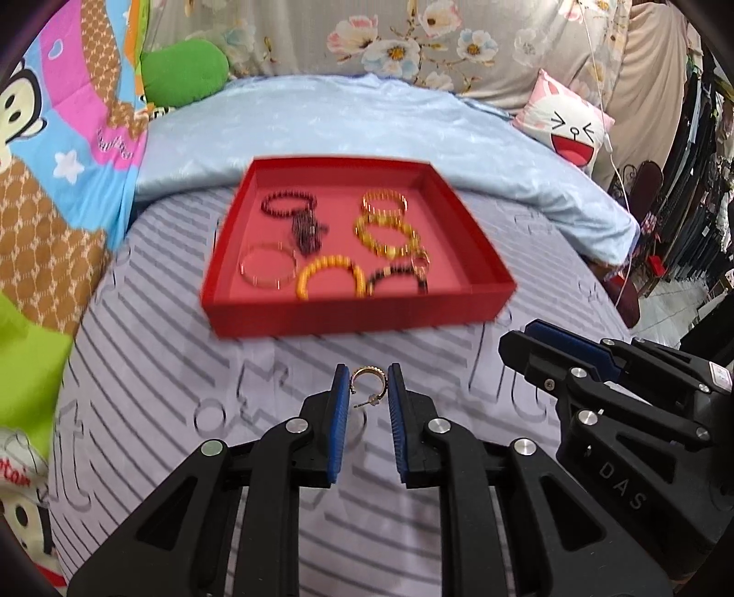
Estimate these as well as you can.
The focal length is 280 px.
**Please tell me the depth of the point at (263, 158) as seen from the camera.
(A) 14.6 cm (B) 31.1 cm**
B

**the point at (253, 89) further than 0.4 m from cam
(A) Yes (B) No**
A

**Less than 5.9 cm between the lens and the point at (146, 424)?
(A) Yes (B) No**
B

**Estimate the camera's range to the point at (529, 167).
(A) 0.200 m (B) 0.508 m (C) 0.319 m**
B

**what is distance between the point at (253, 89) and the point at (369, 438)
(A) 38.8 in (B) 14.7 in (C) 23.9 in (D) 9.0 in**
A

